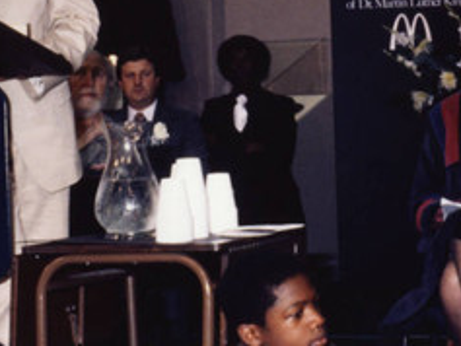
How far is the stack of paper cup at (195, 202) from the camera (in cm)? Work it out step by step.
Opposite edges: (185, 157), (196, 239)
Real span: about 20.0 cm
Span in pixels = sqrt((196 - 185)^2 + (239 - 157)^2) = 83 px
Focal length: about 1310 px
Depth = focal length * real span / span in pixels = 1310 * 20.0 / 83 = 315.7 cm
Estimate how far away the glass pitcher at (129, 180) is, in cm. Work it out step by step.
Opposite edges: (129, 121), (129, 239)
Real span: about 28.1 cm
Span in pixels = 239 - 121 = 118 px
Depth = focal length * real span / span in pixels = 1310 * 28.1 / 118 = 312.0 cm
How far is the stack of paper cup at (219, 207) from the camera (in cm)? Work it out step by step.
Opposite edges: (218, 172), (224, 234)
Real span: about 15.7 cm
Span in pixels = sqrt((224 - 218)^2 + (234 - 172)^2) = 62 px
Depth = focal length * real span / span in pixels = 1310 * 15.7 / 62 = 331.7 cm
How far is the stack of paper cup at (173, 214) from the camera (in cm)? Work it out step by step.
Opposite edges: (173, 177), (173, 244)
Real span: about 15.3 cm
Span in pixels = 244 - 177 = 67 px
Depth = focal length * real span / span in pixels = 1310 * 15.3 / 67 = 299.1 cm
